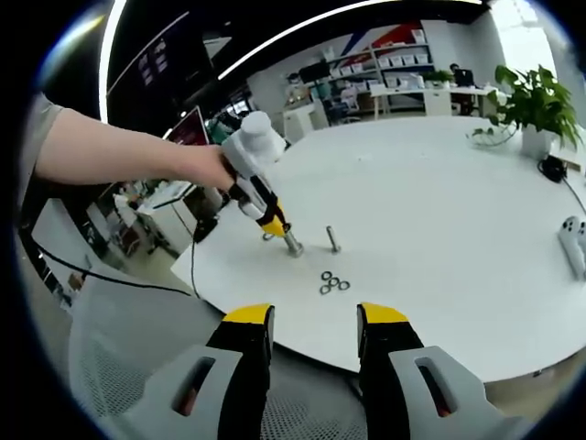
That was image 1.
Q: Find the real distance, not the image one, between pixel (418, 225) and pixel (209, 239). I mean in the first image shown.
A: About 59.2 cm apart.
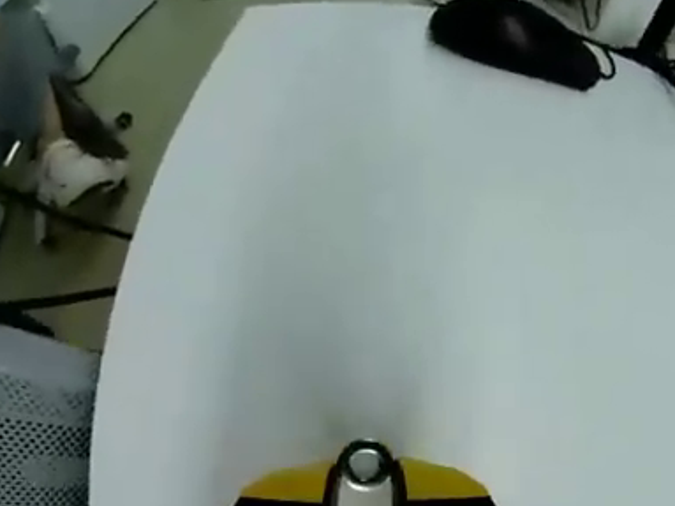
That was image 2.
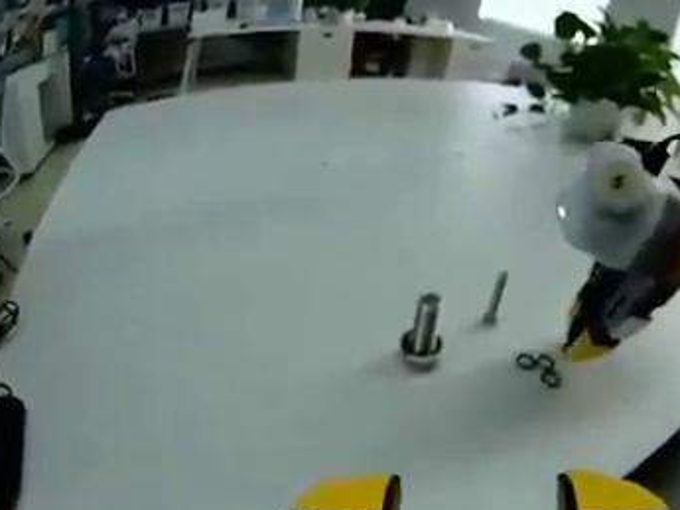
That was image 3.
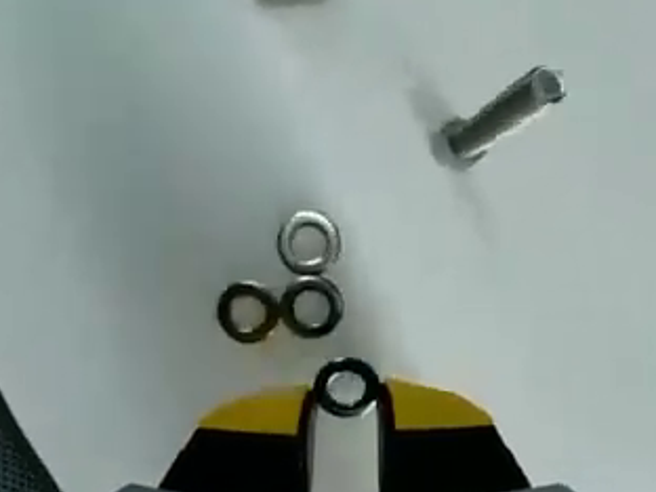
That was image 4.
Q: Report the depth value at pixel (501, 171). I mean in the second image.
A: That's 16.5 cm.
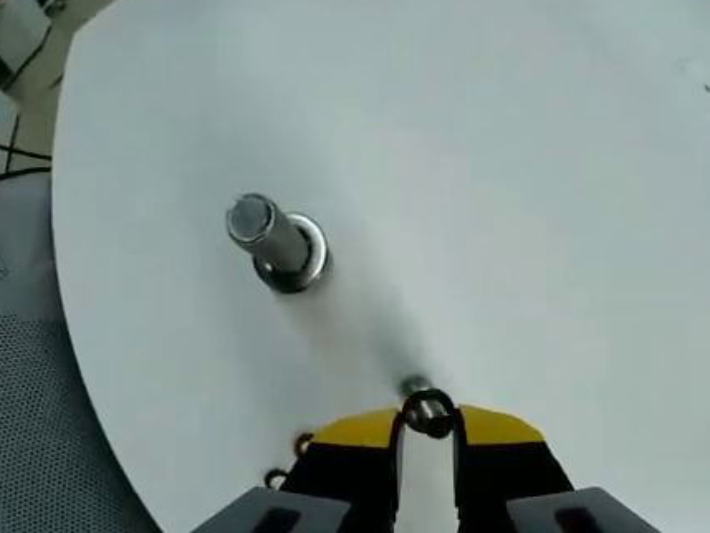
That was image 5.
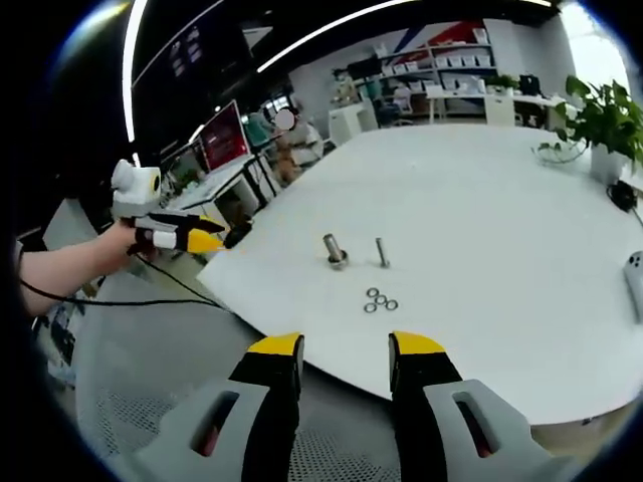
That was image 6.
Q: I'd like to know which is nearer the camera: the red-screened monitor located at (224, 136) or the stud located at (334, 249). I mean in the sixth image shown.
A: The stud is nearer.
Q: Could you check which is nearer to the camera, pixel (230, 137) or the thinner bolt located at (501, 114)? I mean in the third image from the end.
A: Going with the thinner bolt located at (501, 114).
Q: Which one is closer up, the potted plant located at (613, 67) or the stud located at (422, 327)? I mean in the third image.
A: That's the stud.
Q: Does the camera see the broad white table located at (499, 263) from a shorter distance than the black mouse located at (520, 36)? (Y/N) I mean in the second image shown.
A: Y
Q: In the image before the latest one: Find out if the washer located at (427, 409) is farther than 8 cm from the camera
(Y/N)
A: Y
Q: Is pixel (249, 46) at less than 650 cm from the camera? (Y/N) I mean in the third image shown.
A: Y
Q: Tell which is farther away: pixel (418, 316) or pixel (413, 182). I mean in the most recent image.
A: Pixel (413, 182) is farther.
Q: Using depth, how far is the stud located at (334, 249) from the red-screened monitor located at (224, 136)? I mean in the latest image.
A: approx 73.6 cm
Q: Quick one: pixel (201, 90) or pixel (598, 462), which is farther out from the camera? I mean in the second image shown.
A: Pixel (201, 90).
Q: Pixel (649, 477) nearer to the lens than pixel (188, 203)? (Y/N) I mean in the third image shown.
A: Y
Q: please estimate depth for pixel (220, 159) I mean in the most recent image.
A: About 80.0 cm.
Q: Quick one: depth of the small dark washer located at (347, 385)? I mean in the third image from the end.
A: Around 12.8 cm.
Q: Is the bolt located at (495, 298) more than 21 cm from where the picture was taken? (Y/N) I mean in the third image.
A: Y
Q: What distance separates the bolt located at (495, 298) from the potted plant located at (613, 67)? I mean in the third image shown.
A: Just about 78.4 cm.
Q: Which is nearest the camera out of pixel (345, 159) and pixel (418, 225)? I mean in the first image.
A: Pixel (418, 225) is closer.
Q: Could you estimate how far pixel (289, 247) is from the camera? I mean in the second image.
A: It's roughly 15.5 cm from the lens.
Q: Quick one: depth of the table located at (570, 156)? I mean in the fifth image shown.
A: Looks like 17.7 cm.
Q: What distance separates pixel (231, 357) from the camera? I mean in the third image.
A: I'd estimate 35.1 cm.
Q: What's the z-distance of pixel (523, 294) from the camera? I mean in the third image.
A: About 41.4 cm from the camera.
